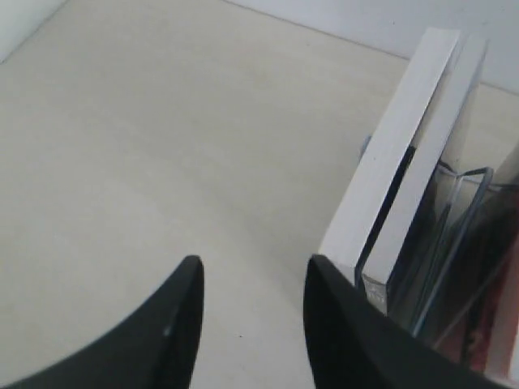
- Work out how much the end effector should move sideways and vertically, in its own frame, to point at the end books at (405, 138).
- 0.073 m to the right; 0.022 m up
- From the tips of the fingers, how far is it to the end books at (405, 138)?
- 0.117 m
